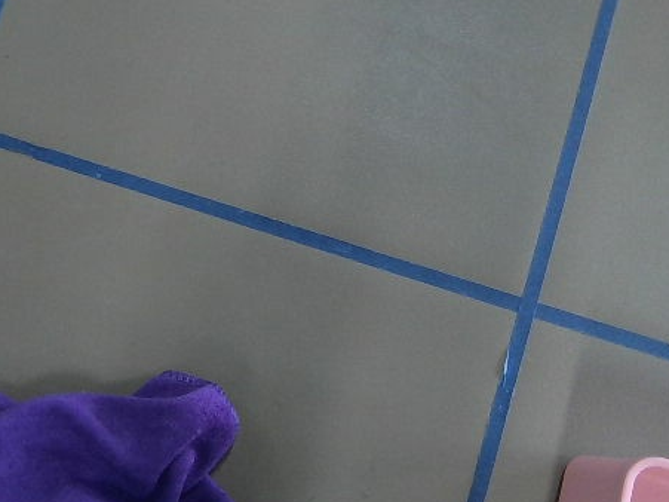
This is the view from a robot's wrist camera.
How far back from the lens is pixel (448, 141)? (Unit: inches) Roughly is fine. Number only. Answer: 18
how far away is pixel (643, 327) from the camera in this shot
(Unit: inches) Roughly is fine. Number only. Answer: 17
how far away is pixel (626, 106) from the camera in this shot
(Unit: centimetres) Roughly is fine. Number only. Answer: 46
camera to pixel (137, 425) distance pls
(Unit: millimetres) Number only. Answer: 392
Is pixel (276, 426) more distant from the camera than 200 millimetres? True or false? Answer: true
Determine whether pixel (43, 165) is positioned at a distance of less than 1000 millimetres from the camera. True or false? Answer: true
